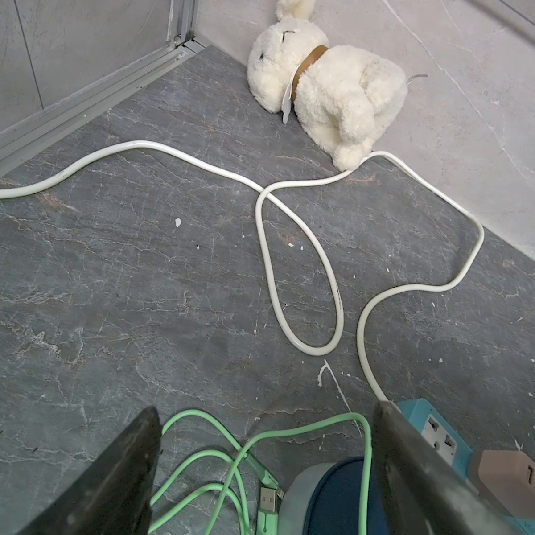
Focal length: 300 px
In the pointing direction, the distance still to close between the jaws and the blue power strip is 121 mm.
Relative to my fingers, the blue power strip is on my right.
